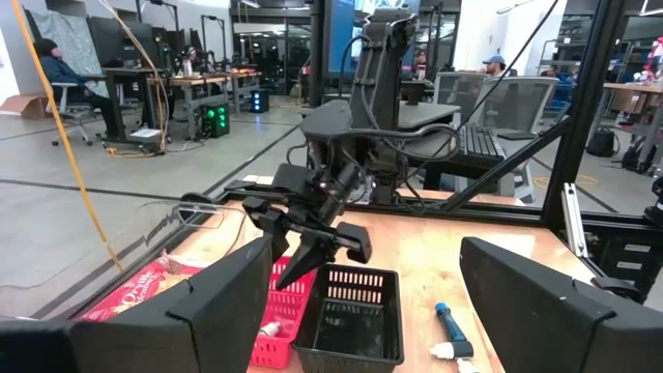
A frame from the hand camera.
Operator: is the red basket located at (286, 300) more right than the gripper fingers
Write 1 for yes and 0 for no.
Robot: 0
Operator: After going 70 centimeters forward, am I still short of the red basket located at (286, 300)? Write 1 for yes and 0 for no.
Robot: 0
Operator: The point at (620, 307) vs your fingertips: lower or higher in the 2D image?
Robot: lower
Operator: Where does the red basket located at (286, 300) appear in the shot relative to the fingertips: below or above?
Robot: below
